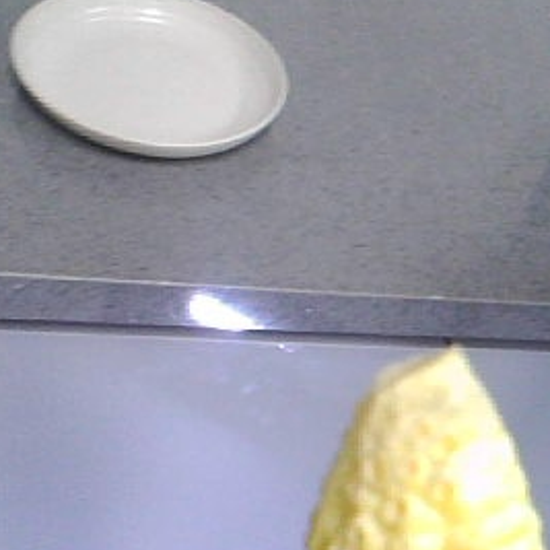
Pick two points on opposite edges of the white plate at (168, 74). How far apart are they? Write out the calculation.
True size ≈ 20.3 cm
Edges: (11, 48), (287, 94)
Apparent size = √((287 − 11)² + (94 − 48)²) = 280 px
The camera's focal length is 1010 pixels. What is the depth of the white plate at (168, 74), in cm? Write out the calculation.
Distance from the camera = focal length × true size ÷ apparent size = 1010 × 20.3 ÷ 280 = 73.2 cm
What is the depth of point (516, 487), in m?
0.099
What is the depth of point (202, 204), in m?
0.724
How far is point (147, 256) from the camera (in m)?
0.678
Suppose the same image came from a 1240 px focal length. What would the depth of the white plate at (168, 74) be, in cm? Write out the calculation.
Distance from the camera = focal length × true size ÷ apparent size = 1240 × 20.3 ÷ 280 = 89.9 cm
